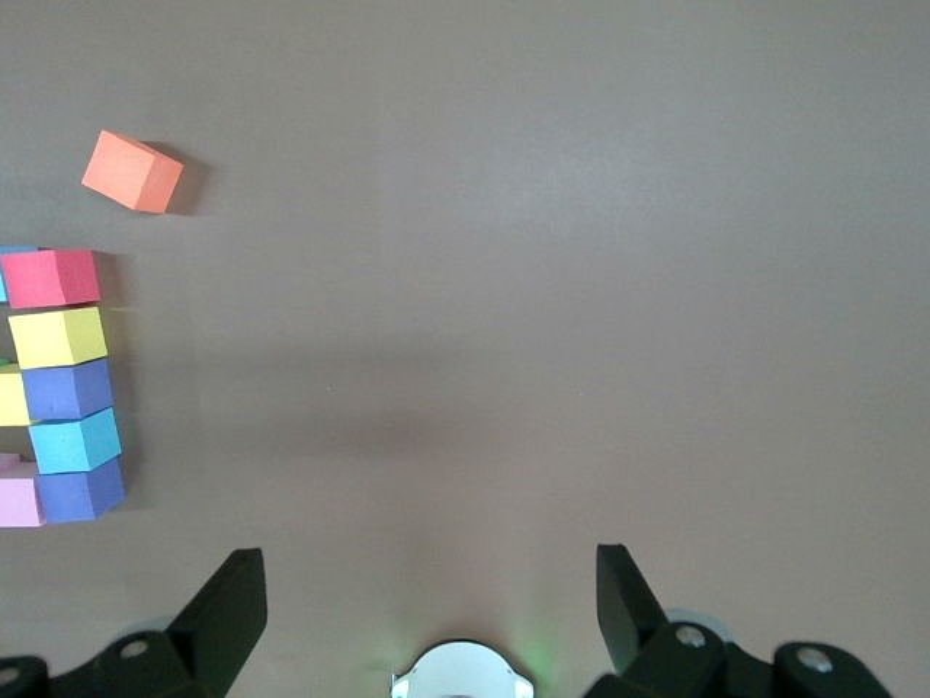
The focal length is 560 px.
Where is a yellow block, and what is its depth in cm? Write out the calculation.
Location: (63, 338)
Edge pixels: (55, 312), (61, 366)
Size in the image = sqrt((61 - 55)^2 + (366 - 312)^2) = 54 px
Real size ≈ 6.0 cm
Depth = focal length * real size / size in the image = 560 * 6.0 / 54 = 62.2 cm
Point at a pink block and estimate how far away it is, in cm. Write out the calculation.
Location: (21, 509)
Edge pixels: (22, 463), (22, 527)
Size in the image = 527 - 463 = 64 px
Real size ≈ 7.7 cm
Depth = focal length * real size / size in the image = 560 * 7.7 / 64 = 67.4 cm
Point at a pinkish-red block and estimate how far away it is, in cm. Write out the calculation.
Location: (47, 277)
Edge pixels: (47, 251), (53, 306)
Size in the image = sqrt((53 - 47)^2 + (306 - 251)^2) = 55 px
Real size ≈ 5.9 cm
Depth = focal length * real size / size in the image = 560 * 5.9 / 55 = 60.1 cm
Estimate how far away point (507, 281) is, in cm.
65.9
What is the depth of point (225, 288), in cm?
66.8
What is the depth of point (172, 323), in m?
0.677
